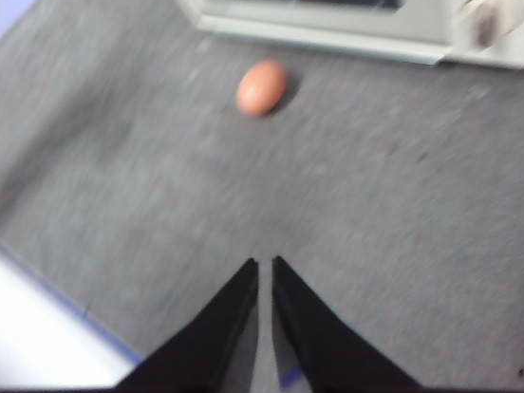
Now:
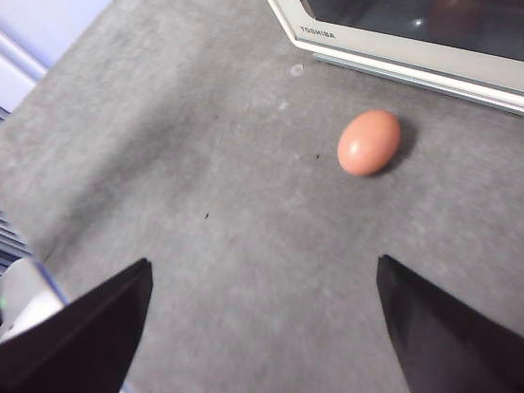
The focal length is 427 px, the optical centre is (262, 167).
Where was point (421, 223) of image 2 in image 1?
[303, 141]
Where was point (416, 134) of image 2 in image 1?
[300, 82]
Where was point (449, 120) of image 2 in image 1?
[322, 68]
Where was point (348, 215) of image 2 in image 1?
[251, 145]
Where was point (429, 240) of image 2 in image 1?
[310, 152]
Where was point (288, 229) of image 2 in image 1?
[203, 163]
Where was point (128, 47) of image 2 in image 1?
[50, 42]
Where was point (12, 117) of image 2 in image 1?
out of view
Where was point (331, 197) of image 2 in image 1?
[237, 135]
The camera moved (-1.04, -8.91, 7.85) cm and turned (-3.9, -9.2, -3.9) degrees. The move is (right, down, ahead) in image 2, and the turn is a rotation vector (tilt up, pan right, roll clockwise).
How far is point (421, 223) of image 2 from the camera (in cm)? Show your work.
In image 1: (303, 141)
Lens distortion: small
Without the rotation = (303, 141) rotated by (3.9, 9.2, 3.9) degrees = (377, 116)
Shift in y = 116 − 223 = -107 px
Pixels from centre = 116 − 167 = -51 px
Depth = (focal length × move down − pixels from centre × move ahead) / shift = (427 × (-8.91) − (-51) × 7.85) / (-107) = (-3804.57 − (-400.35)) / (-107) = -3404.22 / (-107) = 31.8 cm
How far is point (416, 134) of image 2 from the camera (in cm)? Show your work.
In image 1: (300, 82)
Lens distortion: small
Without the rotation = (300, 82) rotated by (3.9, 9.2, 3.9) degrees = (379, 54)
Shift in y = 54 − 134 = -80 px
Pixels from centre = 54 − 167 = -113 px
Depth = (focal length × move down − pixels from centre × move ahead) / shift = (427 × (-8.91) − (-113) × 7.85) / (-80) = (-3804.57 − (-887.05)) / (-80) = -2917.52 / (-80) = 36.5 cm
